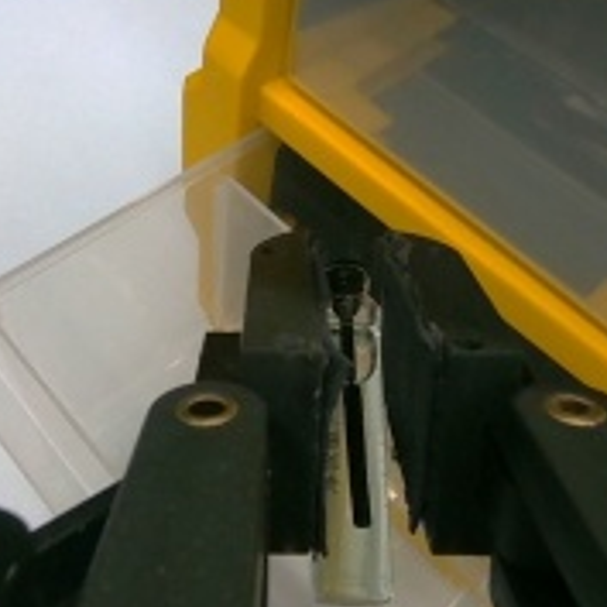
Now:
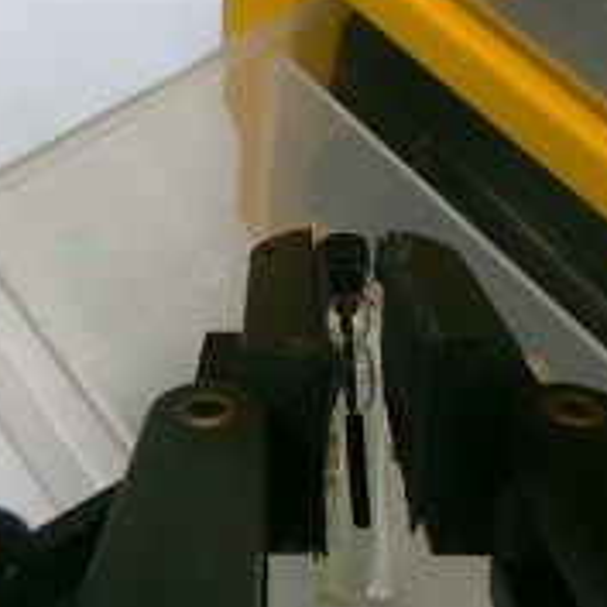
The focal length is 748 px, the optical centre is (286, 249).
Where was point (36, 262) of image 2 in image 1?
[36, 343]
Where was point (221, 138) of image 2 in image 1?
[183, 242]
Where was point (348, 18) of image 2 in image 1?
[279, 150]
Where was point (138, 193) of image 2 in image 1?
[118, 287]
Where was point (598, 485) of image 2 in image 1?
on the gripper
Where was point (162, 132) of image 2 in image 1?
[137, 238]
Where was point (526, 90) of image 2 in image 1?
[407, 201]
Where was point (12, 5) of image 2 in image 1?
[1, 131]
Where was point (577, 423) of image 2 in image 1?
on the gripper
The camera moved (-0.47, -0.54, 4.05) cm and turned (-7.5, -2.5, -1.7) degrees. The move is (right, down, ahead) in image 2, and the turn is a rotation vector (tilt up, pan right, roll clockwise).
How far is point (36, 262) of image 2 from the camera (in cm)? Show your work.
Match in image 1: (36, 343)
Lens distortion: small
Without the rotation = (36, 343) rotated by (7.5, 2.5, 1.7) degrees = (72, 237)
Shift in x = 72 - 36 = 36 px
Pixels from centre = 72 - 286 = -214 px
Depth = (focal length · move right - pixels from centre · move ahead) / shift = (748 · (-0.47) - (-214) · 4.05) / 36 = (-351.56 - (-866.7)) / 36 = 515.14 / 36 = 14.3 cm
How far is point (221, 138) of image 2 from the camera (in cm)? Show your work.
Match in image 1: (183, 242)
Lens distortion: small
Without the rotation = (183, 242) rotated by (7.5, 2.5, 1.7) degrees = (217, 141)
Shift in x = 217 - 221 = -4 px, too small to triangulate
Depth ≈ 15.7 cm
